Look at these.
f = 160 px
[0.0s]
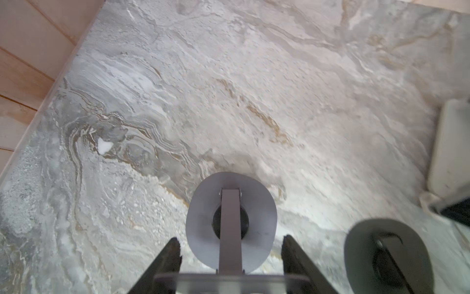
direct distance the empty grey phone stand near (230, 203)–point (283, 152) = 9.5 centimeters
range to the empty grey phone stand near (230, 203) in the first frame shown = 13.5 centimeters
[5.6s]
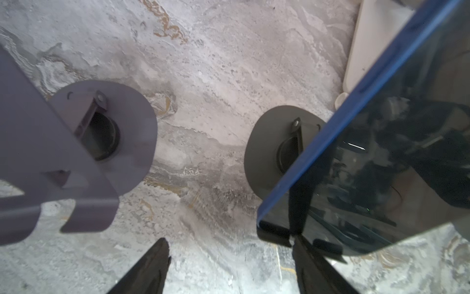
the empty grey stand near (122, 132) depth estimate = 12.6 centimeters
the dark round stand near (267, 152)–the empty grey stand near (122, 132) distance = 11.4 centimeters
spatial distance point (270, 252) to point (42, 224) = 16.3 centimeters
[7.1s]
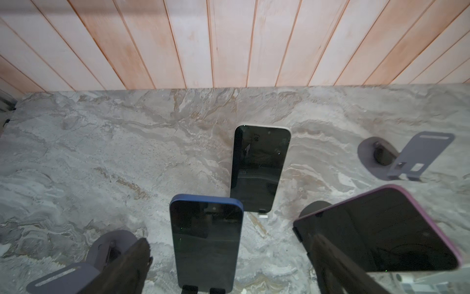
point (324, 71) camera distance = 36.5 centimeters
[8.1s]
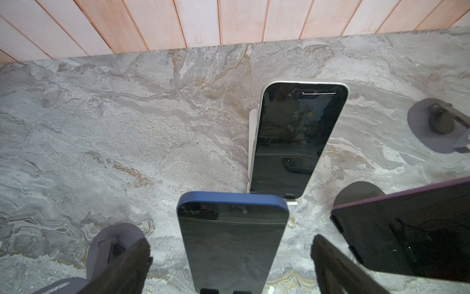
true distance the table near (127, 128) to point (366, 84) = 40.8 centimeters
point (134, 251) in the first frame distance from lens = 18.0 centimeters
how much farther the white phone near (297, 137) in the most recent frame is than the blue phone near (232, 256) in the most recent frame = 3.0 centimeters
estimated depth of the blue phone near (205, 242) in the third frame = 17.2 centimeters
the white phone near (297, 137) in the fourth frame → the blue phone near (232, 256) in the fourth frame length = 11.5 centimeters
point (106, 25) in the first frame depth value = 24.7 centimeters
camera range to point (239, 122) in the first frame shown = 20.5 centimeters
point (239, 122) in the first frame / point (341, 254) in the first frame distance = 17.1 centimeters
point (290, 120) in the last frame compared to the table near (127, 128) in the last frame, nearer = point (290, 120) in the last frame
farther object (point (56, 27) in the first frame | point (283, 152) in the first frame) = point (56, 27) in the first frame
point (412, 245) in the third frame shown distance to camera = 14.5 centimeters
